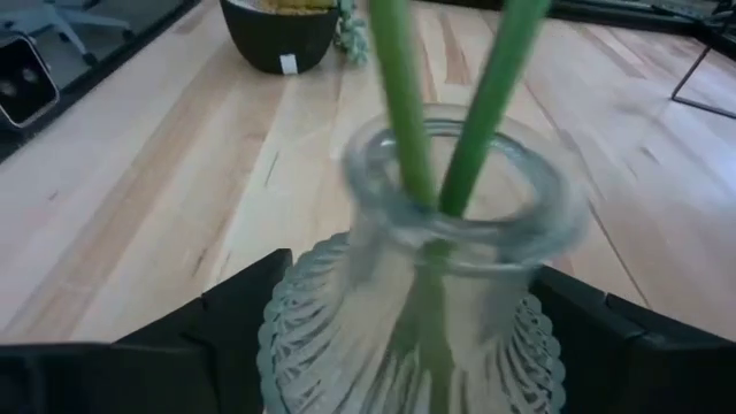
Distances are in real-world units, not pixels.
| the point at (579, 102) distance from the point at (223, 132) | 13.0 inches |
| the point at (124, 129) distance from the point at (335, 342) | 9.8 inches |
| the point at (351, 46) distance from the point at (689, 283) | 12.2 inches |
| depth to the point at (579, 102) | 14.4 inches |
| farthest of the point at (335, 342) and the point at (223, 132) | the point at (223, 132) |
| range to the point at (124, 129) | 9.9 inches |
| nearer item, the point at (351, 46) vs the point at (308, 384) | the point at (308, 384) |
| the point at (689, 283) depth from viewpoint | 8.3 inches |
